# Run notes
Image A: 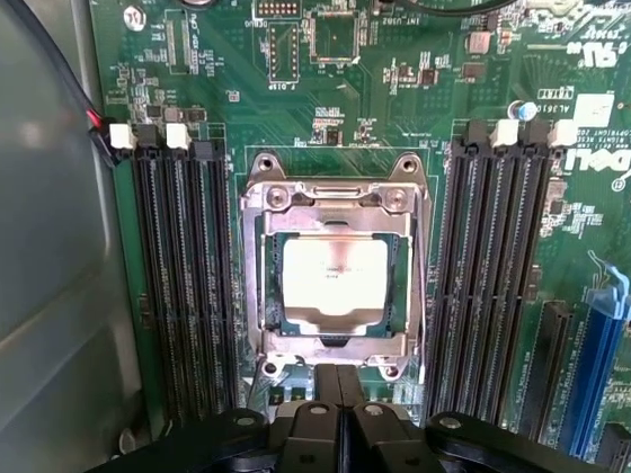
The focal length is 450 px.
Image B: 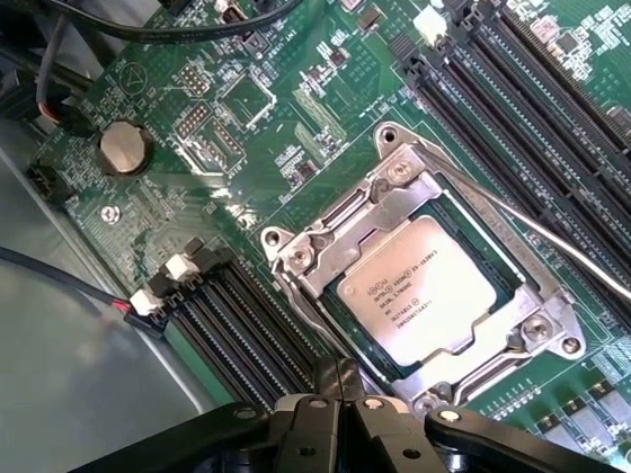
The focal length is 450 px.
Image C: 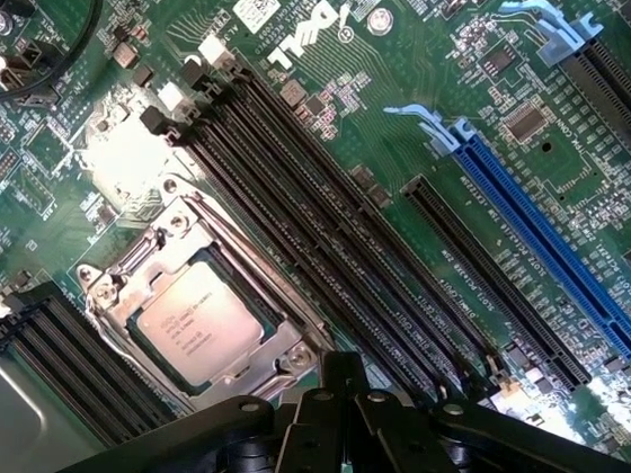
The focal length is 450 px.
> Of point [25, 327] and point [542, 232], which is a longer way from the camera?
point [25, 327]
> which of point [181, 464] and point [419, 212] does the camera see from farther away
point [419, 212]
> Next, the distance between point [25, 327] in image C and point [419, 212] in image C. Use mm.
174
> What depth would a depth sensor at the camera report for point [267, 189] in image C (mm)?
158
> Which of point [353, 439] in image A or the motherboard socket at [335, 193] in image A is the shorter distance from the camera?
point [353, 439] in image A
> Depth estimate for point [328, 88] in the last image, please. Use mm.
152
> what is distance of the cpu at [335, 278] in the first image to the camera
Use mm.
183
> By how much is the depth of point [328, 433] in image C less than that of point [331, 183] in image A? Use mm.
84
